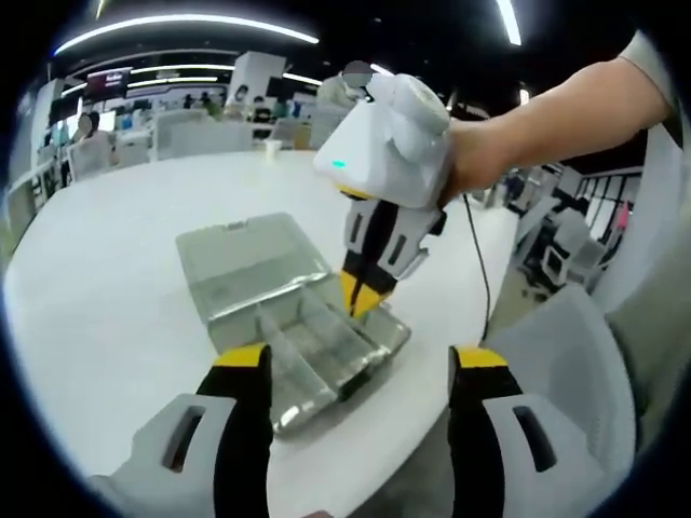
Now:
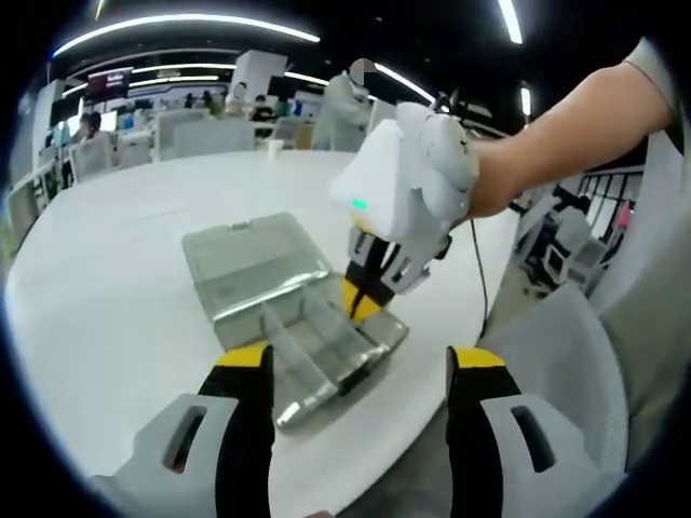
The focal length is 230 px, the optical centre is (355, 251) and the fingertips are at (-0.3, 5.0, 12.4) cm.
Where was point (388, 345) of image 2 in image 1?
[389, 348]
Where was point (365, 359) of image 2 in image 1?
[365, 363]
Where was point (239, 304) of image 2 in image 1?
[234, 306]
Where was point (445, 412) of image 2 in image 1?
[447, 413]
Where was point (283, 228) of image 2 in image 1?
[280, 228]
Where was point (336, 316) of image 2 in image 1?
[335, 319]
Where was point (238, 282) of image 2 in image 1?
[233, 283]
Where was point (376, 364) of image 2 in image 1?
[377, 368]
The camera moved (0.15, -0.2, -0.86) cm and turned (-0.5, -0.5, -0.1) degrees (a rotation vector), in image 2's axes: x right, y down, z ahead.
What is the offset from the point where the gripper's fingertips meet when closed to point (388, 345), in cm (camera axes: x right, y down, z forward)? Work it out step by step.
Same point in image 1: (389, 348)
Lens distortion: small
Without the rotation = (389, 348) rotated by (0.5, 0.5, 0.1) degrees = (391, 346)
Shift in x = 391 - 388 = 3 px, too small to triangulate
Depth by eye ~ 21.9 cm
Right of the camera ~ 3.4 cm
Down from the camera ~ 9.7 cm
Offset = (right, down, depth) - fingertips = (3.4, 9.7, 21.9) - (-0.3, 5.0, 12.4) = (3.7, 4.7, 9.5) cm
Between the fingers? no
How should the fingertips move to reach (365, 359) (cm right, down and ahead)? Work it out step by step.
Same point in image 1: (365, 363)
Lens distortion: small
Without the rotation = (365, 363) rotated by (0.5, 0.5, 0.1) degrees = (367, 361)
Shift in x = 367 - 365 = 2 px, too small to triangulate
Depth by eye ~ 18.9 cm
Right of the camera ~ 0.9 cm
Down from the camera ~ 9.7 cm
Offset = (right, down, depth) - fingertips = (0.9, 9.7, 18.9) - (-0.3, 5.0, 12.4) = (1.2, 4.7, 6.5) cm
Between the fingers? no
